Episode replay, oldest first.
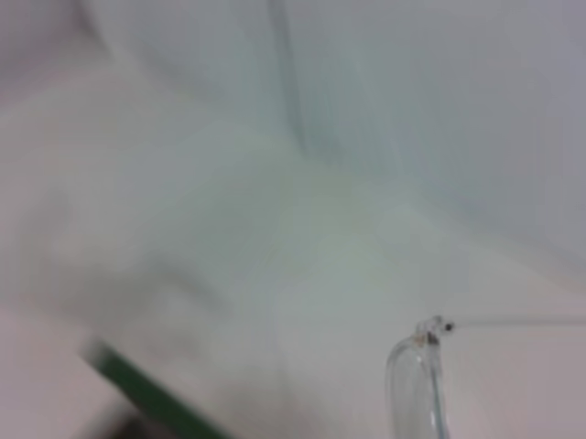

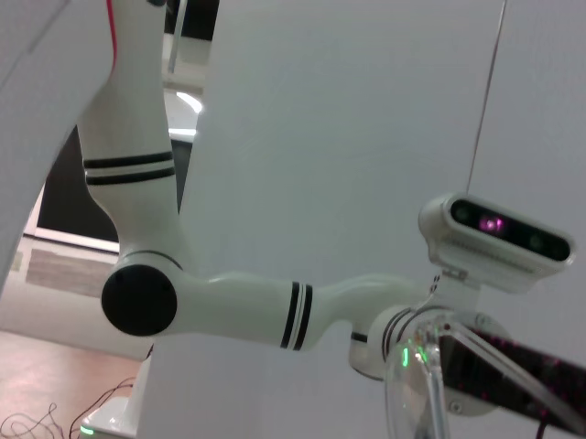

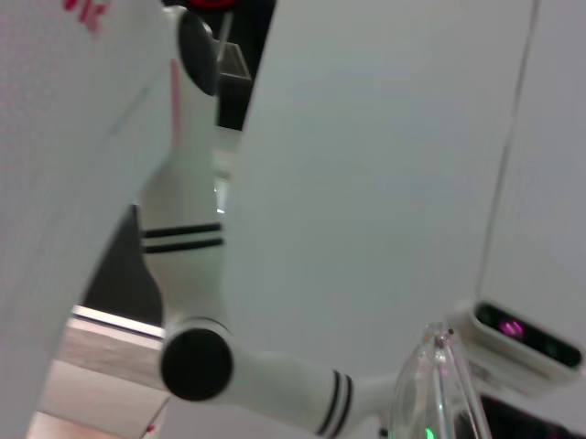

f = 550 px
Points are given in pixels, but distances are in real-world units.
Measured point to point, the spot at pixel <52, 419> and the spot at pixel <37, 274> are 222.3 cm apart.
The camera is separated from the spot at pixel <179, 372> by 43.6 cm.
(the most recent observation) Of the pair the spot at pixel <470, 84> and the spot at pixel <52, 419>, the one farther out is the spot at pixel <52, 419>.
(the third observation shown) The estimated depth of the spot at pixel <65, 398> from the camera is 223.6 cm.
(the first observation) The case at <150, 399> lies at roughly 36.2 cm from the camera.
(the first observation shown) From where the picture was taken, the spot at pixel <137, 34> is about 70.8 cm away.
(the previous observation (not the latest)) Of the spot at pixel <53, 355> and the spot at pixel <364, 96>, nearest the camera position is the spot at pixel <364, 96>.
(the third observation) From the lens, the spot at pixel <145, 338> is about 272.7 cm away.
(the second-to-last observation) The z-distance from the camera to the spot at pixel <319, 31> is 70.6 cm.
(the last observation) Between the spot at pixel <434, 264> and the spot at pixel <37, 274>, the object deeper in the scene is the spot at pixel <434, 264>.
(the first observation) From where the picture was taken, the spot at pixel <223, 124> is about 70.9 cm away.
